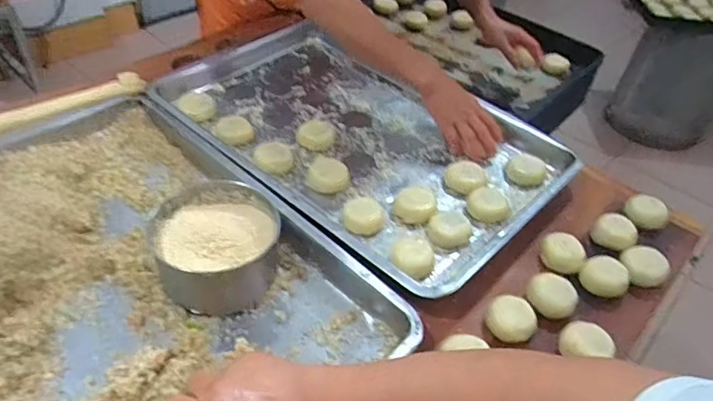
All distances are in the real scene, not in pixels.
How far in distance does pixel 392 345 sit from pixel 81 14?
215.2 centimetres

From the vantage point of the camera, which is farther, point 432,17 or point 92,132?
point 432,17

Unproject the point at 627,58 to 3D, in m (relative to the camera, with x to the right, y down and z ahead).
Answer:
(1.149, -0.601, 2.174)

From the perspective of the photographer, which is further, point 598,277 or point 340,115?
point 340,115

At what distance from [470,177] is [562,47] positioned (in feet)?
2.28

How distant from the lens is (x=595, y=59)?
3.843 ft

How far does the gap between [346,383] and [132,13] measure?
2387 millimetres

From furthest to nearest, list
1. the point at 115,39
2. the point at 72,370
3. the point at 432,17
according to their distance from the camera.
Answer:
the point at 115,39 → the point at 432,17 → the point at 72,370

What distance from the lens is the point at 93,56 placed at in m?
2.21

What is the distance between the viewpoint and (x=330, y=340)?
0.56 metres

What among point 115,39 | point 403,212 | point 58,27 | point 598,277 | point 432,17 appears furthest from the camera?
point 115,39

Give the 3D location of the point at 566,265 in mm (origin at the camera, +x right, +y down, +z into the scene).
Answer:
(269, 83, 654)

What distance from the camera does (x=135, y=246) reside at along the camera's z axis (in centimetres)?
61.9

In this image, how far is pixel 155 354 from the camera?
498mm

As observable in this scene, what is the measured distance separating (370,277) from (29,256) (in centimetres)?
37.9

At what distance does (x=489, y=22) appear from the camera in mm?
1053

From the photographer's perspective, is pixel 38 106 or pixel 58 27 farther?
pixel 58 27

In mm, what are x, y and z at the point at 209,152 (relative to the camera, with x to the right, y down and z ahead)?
(-211, -69, 727)

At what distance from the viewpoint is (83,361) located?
0.52m

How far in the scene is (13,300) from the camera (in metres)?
0.54

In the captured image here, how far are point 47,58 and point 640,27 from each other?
2.36 m

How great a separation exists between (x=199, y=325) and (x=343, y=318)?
15.9 centimetres

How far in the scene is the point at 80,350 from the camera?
52.9 centimetres
